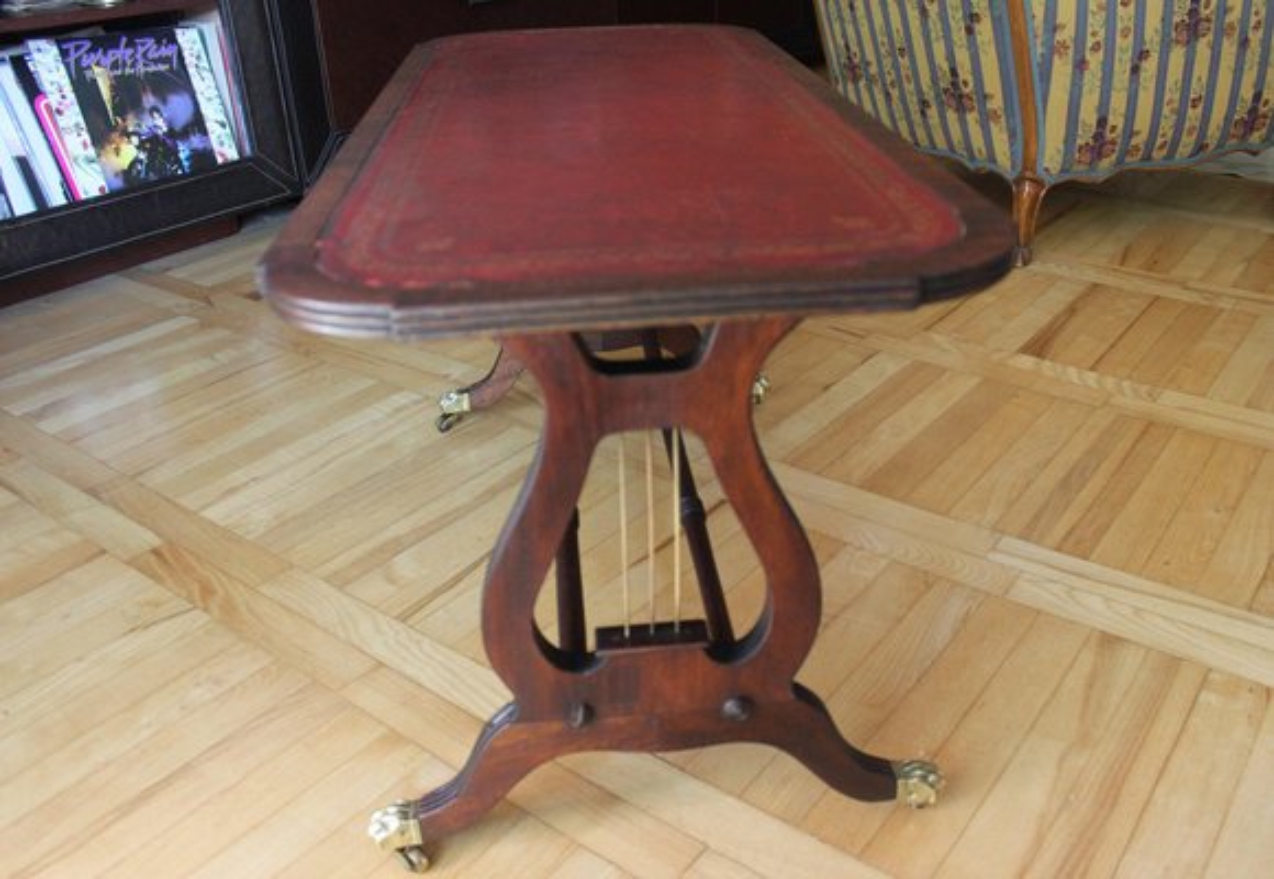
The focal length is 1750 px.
Prompt: Need depth of the wooden table from the camera. Report lengths in feet.
Response: 4.5 ft

Prompt: depth of the chair wooden leg at (1026, 214)
Report lengths in feet.
Response: 8.9 ft

Prompt: Which of the surface at (1088, 365) or the surface at (1048, 513) is the shorter distance from the camera?
Response: the surface at (1048, 513)

Prompt: In the actual world, the chair wooden leg at (1026, 214) is how far from the wooden table at (651, 251), in feet?
Response: 4.9 ft

Prompt: Depth estimate for the surface at (954, 354), please. Report lengths in feet.
Response: 7.9 ft

Prompt: Let me know the depth of the surface at (60, 706). Report lengths in feet.
Response: 5.8 ft

